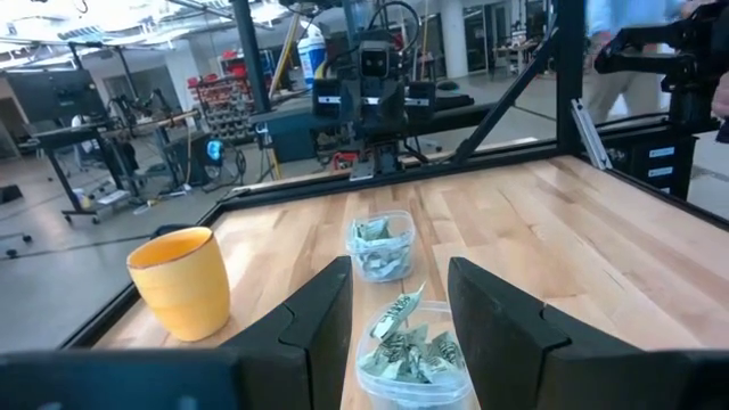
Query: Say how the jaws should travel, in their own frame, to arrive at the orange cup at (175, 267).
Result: 17.5 centimetres to the left, 9.9 centimetres down, 18.1 centimetres forward
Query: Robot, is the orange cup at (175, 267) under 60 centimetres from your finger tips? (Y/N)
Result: Y
